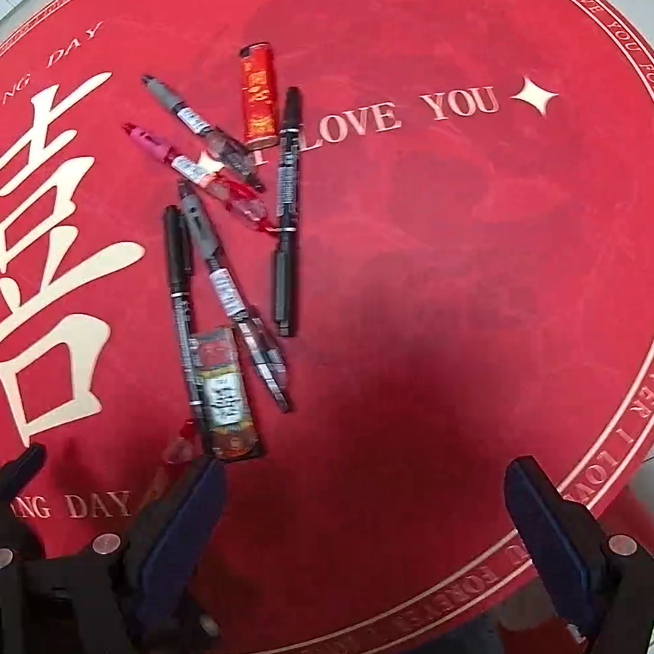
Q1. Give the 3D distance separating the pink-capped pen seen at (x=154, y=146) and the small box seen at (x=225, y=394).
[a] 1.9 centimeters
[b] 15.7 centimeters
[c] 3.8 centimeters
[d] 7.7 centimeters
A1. b

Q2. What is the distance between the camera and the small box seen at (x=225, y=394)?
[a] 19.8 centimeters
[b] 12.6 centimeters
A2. a

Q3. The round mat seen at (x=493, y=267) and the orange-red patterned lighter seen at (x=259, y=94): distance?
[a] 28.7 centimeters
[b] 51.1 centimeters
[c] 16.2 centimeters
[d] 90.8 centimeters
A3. c

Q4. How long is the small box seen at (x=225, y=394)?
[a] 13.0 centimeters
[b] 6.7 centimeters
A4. b

